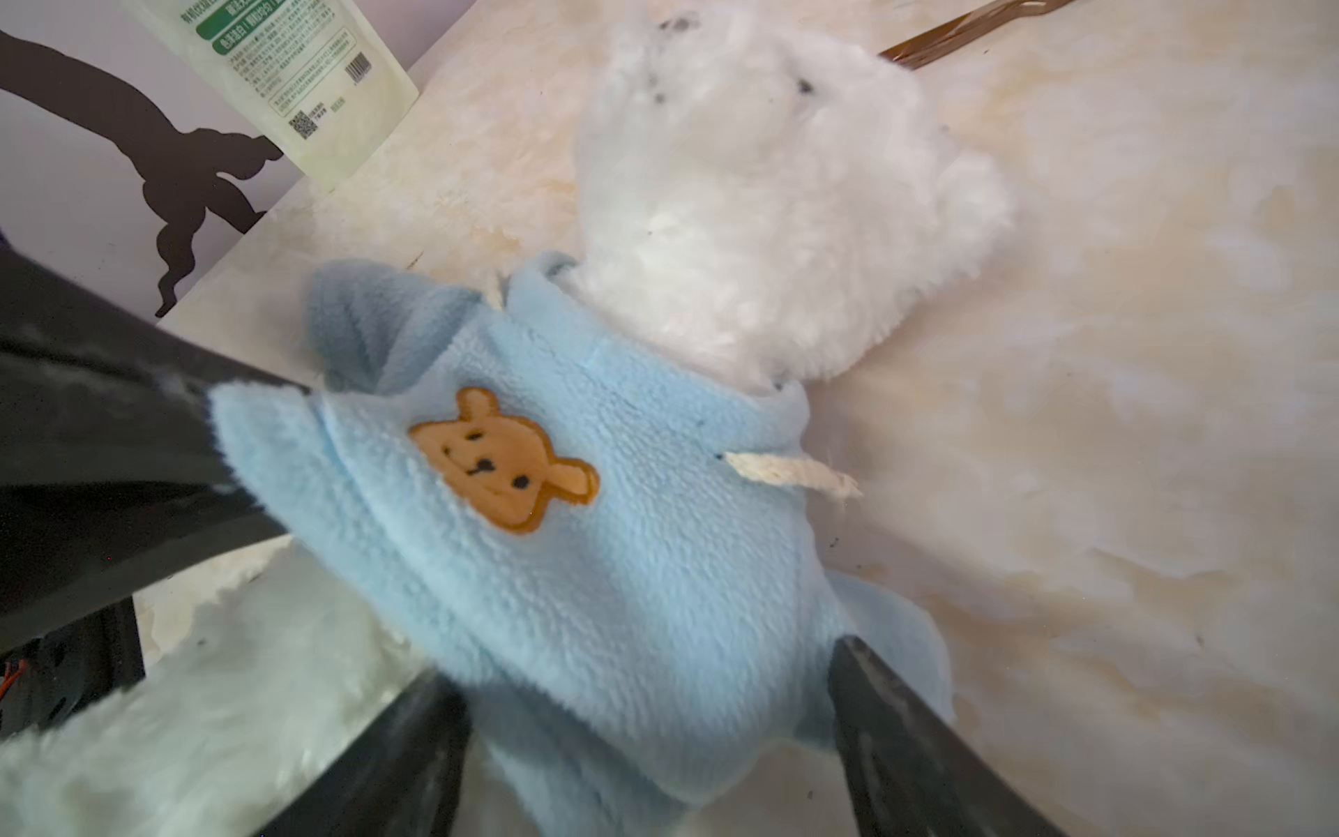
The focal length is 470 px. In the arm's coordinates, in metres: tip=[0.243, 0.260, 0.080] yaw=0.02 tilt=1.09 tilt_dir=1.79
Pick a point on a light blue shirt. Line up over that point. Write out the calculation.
Light blue shirt: pixel (579, 566)
Going straight down, the gripper lands at: (644, 665)
Offset right in the picture ≈ -0.005 m
Offset up in the picture ≈ 0.014 m
Picture right, in the arm's axes = (cos(yaw), sin(yaw)) = (cos(0.02), sin(0.02)) = (1.000, 0.020)
Picture up, in the arm's axes = (-sin(yaw), cos(yaw)) = (-0.020, 1.000)
Move = offset right × picture right + offset up × picture up = -0.005 × (1.000, 0.020) + 0.014 × (-0.020, 1.000) = (-0.005, 0.014) m
Goal = tip + move = (0.243, 0.260) + (-0.005, 0.014) = (0.238, 0.274) m
Length of the move = √((-0.005)² + 0.014²) = 0.015 m
Lined up before moving (within 0.02 m)? 0.015 < 0.02, so yes
